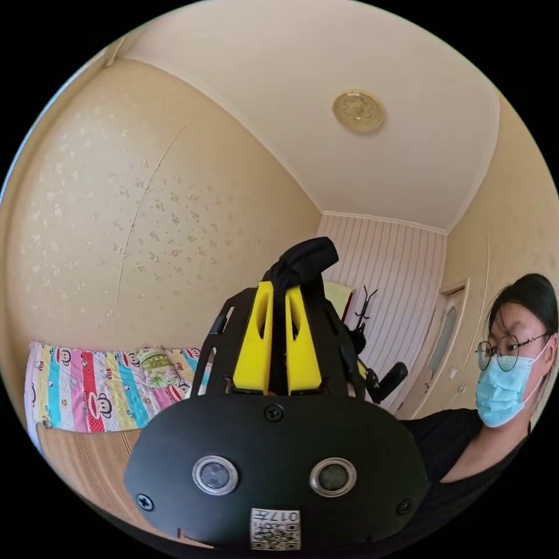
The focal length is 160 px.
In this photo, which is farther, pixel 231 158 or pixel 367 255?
pixel 367 255

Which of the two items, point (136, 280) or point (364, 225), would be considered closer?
point (136, 280)

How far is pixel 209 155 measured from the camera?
3.496 feet

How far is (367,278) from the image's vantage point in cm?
204.4

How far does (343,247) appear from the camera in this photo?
2.281m

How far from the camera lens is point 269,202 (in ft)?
5.861

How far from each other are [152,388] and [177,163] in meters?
1.587

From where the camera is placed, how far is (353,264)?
2.175 m

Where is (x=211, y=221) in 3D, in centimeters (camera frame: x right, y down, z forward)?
(-63.5, -54.8, 128.8)

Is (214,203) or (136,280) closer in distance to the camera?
(136,280)

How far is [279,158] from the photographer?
1.656m

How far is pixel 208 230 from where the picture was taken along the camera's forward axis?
129.1 cm

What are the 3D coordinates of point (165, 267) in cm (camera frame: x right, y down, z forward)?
(-90.2, -12.8, 105.6)

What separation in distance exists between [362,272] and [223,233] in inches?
70.74

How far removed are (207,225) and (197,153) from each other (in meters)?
0.639

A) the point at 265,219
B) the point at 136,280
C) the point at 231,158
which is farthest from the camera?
the point at 265,219

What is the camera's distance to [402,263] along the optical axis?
5.941ft

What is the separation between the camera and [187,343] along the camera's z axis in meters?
1.305

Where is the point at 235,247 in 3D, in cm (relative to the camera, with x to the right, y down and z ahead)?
(-47.9, -36.8, 155.8)

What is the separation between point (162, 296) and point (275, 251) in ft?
4.524

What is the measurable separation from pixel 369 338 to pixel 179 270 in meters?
2.271

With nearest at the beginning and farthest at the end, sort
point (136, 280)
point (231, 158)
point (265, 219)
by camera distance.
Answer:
1. point (136, 280)
2. point (231, 158)
3. point (265, 219)

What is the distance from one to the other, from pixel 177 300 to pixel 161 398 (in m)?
0.766
